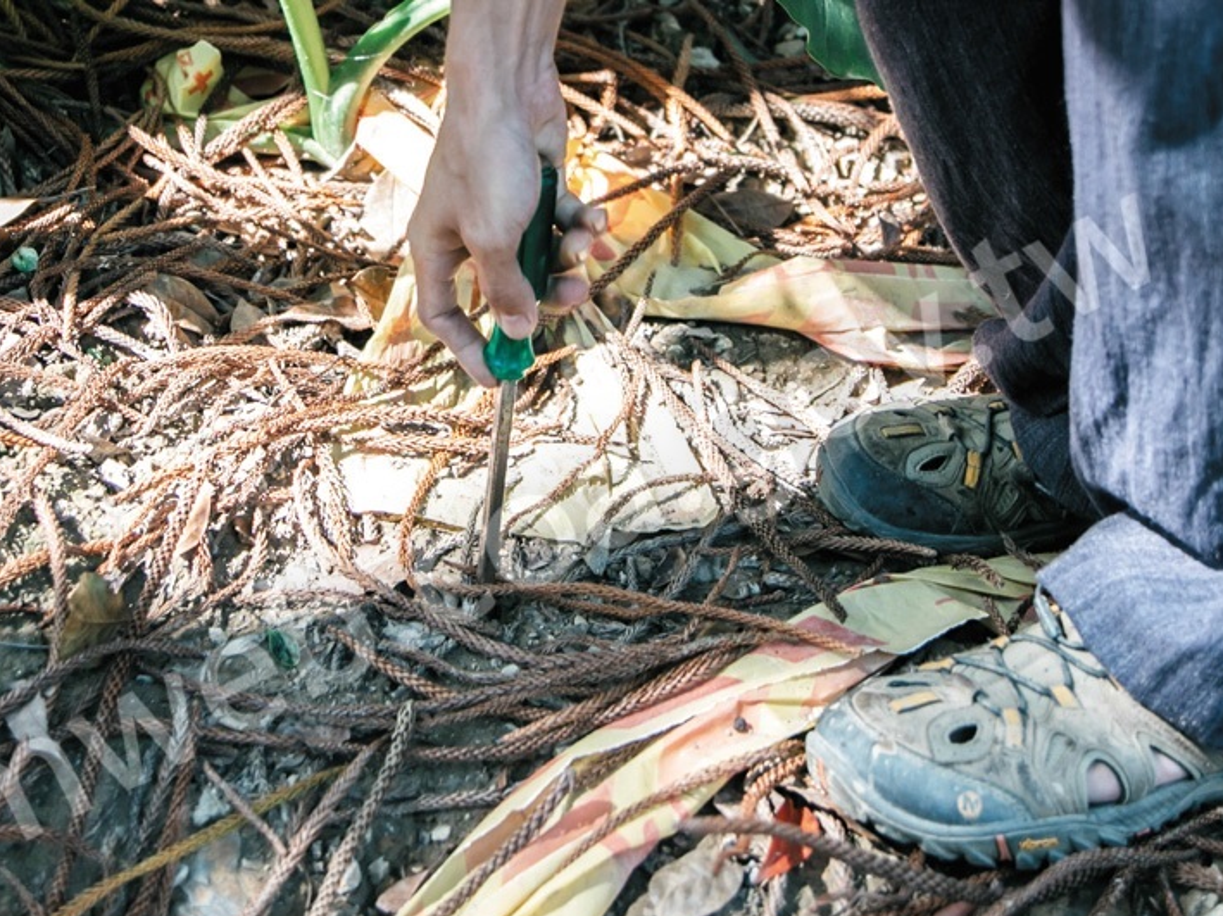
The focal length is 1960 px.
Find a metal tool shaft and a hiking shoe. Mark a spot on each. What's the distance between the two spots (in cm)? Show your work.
Metal tool shaft: at (497, 485), depth ≈ 102.3 cm
Hiking shoe: at (937, 480), depth ≈ 106.6 cm
Offset in the image plane ≈ 23.9 cm
Depth offset = 106.6 − 102.3 = 4.3 cm
Total distance = √(offset in the image plane² + depth offset²) = √(23.9² + 4.3²) = 24.3 cm
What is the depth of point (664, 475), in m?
1.13
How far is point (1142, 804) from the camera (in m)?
0.91
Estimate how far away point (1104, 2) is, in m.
0.80
